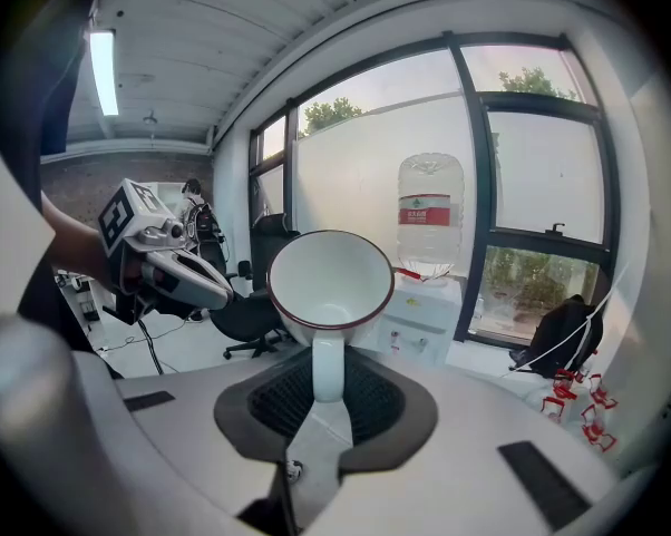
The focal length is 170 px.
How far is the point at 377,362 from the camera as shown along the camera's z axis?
0.081 metres

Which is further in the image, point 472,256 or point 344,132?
point 344,132

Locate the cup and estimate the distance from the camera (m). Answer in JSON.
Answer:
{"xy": [331, 275], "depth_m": 0.119}

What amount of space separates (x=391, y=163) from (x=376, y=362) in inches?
53.46

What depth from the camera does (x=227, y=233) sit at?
2.337 m

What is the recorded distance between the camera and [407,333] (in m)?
0.595

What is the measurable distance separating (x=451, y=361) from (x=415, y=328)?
0.527 meters

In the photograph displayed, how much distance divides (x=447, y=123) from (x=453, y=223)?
92.1cm

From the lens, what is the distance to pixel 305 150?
5.068 ft

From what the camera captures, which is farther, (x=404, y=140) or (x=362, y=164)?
(x=362, y=164)

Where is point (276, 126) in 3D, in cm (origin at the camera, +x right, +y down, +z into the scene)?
(-77.7, -188.6, 176.2)

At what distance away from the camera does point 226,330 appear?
3.035ft

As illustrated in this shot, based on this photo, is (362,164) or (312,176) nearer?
(362,164)

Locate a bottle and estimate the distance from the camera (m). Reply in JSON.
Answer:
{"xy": [429, 216], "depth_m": 0.494}

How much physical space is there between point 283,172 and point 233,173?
0.969 meters

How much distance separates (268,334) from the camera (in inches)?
53.12

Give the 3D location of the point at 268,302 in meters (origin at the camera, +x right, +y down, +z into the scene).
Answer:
(-0.510, 0.264, 1.210)

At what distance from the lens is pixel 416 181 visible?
0.512 metres

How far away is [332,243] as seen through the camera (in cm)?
12.1
